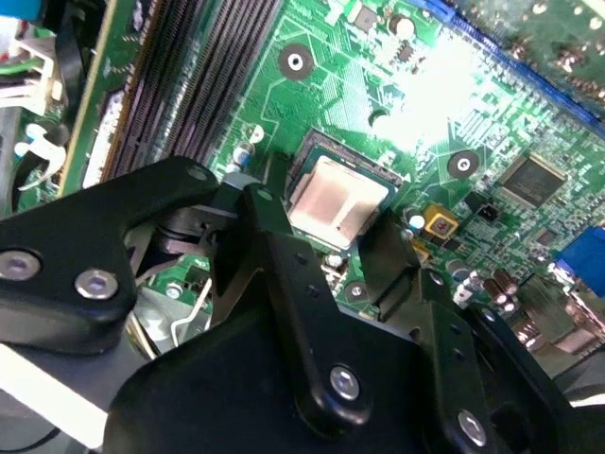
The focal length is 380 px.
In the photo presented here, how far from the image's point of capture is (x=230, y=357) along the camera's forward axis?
0.064 meters

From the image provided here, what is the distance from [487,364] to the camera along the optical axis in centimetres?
10.8

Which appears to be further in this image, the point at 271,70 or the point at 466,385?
the point at 271,70

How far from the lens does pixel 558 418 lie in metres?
0.089

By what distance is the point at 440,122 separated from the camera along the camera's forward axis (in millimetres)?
137

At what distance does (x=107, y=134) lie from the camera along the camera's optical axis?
12.2 cm

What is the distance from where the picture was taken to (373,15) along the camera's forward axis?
119 millimetres

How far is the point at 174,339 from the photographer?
201 mm

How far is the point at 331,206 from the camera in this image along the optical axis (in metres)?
0.149

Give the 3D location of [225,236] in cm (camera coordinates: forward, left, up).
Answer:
(11.1, 2.2, -0.4)

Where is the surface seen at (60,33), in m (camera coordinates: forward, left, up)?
(0.098, 0.064, 0.051)

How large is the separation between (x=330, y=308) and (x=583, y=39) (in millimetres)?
70

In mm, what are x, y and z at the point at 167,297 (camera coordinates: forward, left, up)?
(194, 70, -38)

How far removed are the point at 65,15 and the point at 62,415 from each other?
0.335ft

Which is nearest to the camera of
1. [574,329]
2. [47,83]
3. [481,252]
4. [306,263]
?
[306,263]

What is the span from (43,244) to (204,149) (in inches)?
3.23

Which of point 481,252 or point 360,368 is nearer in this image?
point 360,368

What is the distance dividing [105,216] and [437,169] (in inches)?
4.67

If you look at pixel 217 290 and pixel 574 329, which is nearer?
pixel 217 290

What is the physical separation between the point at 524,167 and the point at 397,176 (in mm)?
50

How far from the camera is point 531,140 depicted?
0.460ft

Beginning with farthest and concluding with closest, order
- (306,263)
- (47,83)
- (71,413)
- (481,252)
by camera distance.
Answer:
(481,252) > (47,83) > (306,263) > (71,413)
